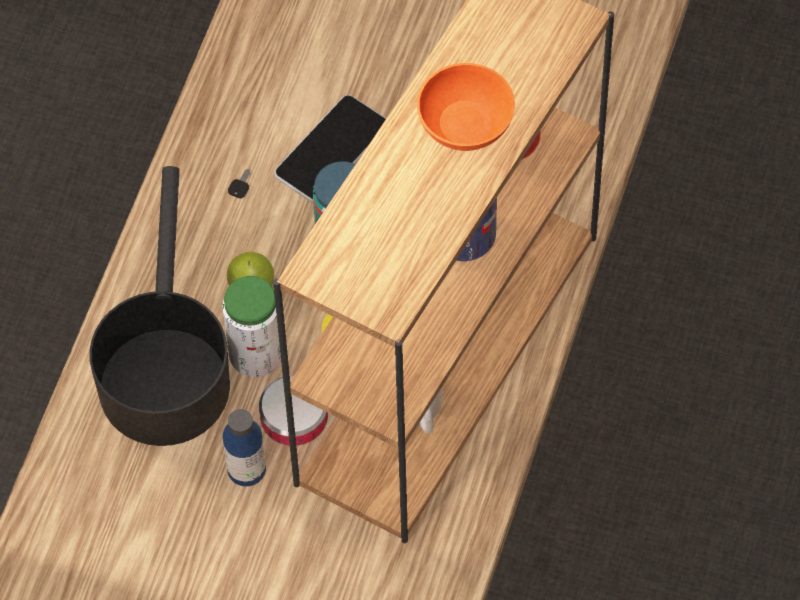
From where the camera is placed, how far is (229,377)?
3987 millimetres

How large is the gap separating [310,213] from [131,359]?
308 mm

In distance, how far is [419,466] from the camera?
3.917 metres

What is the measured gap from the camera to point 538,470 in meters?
4.933

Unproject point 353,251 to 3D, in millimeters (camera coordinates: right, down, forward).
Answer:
(-51, -53, 3491)

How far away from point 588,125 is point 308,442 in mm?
525

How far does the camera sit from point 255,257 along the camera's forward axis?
158.25 inches

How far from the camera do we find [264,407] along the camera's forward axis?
393.8cm

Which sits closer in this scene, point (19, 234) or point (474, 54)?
point (474, 54)

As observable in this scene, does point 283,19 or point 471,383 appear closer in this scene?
point 471,383

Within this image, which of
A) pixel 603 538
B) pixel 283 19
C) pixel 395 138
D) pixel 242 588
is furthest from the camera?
pixel 603 538

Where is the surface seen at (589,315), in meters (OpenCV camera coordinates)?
(0.301, 0.025, 5.063)

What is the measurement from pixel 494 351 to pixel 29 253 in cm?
135.3

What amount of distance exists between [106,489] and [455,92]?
72.2 cm

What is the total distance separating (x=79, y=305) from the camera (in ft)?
16.681

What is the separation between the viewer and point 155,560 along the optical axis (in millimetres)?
3879

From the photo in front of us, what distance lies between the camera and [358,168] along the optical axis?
3542mm
